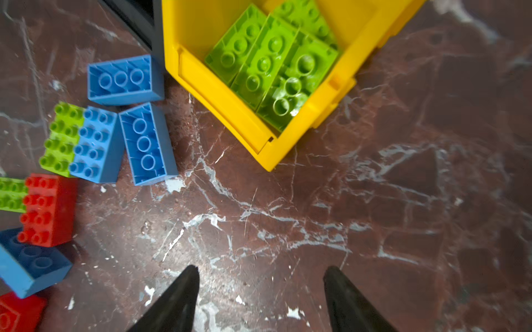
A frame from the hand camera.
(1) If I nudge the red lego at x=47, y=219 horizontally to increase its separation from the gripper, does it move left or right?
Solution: Left.
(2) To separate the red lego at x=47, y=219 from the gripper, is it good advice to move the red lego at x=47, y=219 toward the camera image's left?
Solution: Yes.
